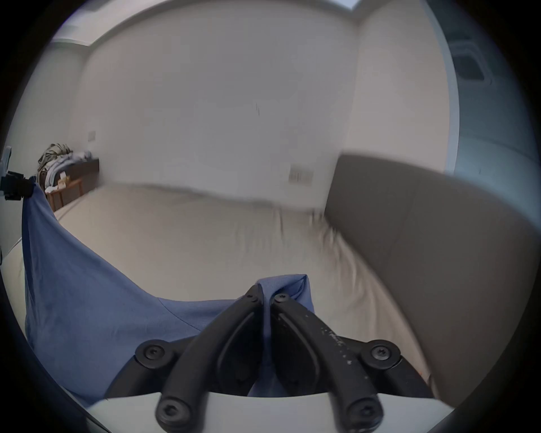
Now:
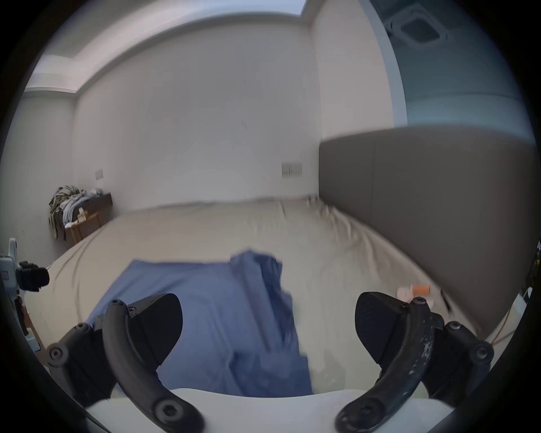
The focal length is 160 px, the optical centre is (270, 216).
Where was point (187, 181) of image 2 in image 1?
[179, 163]
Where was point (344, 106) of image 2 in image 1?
[382, 121]
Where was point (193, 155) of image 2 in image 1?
[192, 134]
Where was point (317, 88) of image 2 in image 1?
[352, 92]
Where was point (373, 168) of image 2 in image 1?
[405, 212]
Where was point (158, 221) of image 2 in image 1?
[135, 206]
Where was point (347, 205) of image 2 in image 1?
[357, 239]
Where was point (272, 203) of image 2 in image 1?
[270, 210]
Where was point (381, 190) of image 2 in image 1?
[408, 242]
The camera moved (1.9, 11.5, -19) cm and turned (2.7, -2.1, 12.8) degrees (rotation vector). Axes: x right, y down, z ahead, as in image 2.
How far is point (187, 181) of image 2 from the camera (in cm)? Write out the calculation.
Match in image 1: (179, 163)
Lens distortion: too large to triangulate
Depth ≈ 127.7 cm
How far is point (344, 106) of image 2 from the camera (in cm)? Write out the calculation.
Match in image 1: (382, 121)
Lens distortion: too large to triangulate
Depth ≈ 83.1 cm
